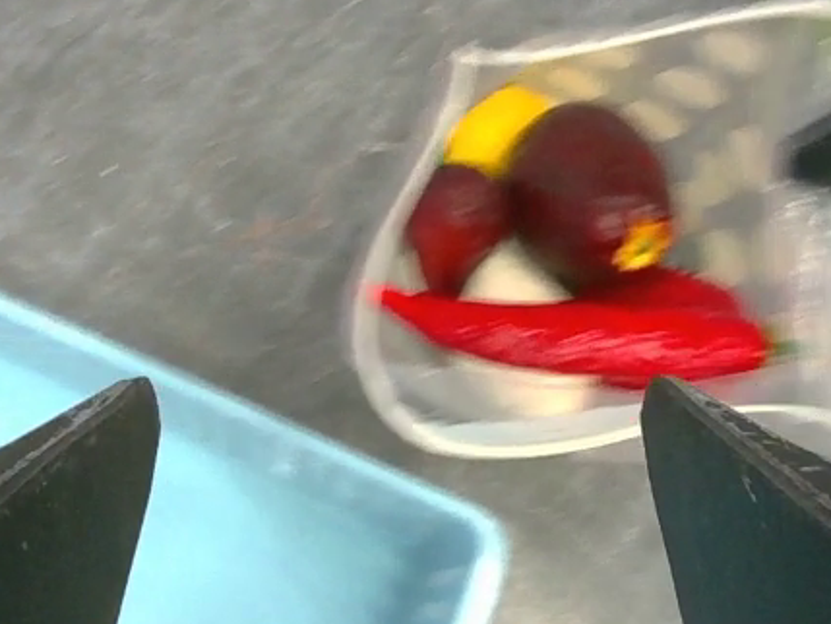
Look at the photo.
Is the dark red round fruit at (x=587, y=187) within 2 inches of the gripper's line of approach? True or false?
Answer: false
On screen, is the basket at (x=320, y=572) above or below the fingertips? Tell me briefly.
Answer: In the picture, the basket at (x=320, y=572) is below the fingertips.
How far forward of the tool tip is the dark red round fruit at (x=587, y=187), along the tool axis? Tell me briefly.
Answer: 6.4 inches.
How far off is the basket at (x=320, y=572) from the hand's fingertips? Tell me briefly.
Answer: Looks like 10.2 inches.
